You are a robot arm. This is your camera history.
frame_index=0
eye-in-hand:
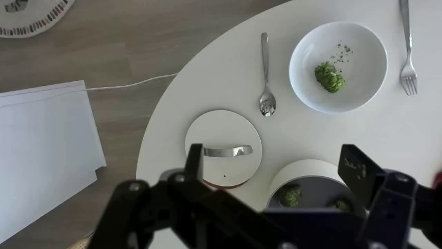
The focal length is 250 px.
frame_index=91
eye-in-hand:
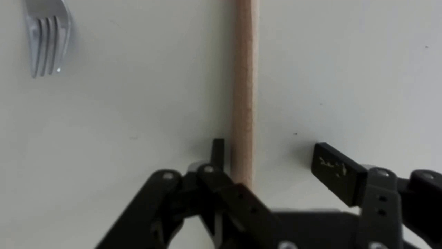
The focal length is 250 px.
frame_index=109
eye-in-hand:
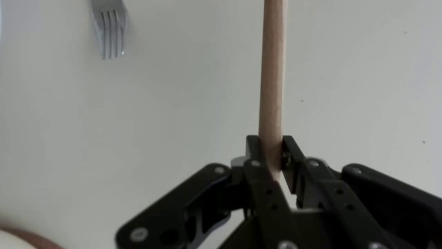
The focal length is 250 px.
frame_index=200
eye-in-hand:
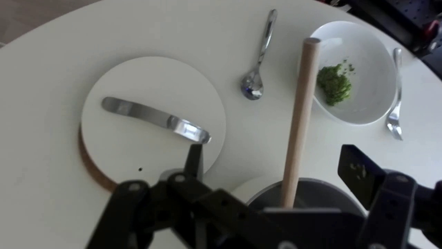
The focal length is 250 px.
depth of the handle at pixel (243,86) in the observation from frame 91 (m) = 0.15
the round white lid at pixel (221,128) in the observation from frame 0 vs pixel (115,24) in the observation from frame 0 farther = pixel (115,24) in the observation from frame 0
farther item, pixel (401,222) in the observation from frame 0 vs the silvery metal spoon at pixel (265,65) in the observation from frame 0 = silvery metal spoon at pixel (265,65) in the observation from frame 0
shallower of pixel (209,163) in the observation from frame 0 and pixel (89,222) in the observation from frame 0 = pixel (209,163) in the observation from frame 0
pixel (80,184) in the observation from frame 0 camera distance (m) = 1.52
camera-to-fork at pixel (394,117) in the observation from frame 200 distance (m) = 0.48
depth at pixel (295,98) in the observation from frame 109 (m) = 0.21
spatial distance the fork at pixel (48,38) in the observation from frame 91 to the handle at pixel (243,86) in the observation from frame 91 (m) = 0.12
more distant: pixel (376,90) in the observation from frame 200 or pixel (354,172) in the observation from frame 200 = pixel (376,90) in the observation from frame 200
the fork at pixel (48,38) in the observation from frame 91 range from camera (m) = 0.16
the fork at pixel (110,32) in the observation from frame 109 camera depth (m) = 0.20
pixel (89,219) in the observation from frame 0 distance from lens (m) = 1.91
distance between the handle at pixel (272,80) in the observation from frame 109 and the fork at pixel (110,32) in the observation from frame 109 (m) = 0.14
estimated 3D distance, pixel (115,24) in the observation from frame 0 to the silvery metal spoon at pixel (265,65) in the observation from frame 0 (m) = 1.24
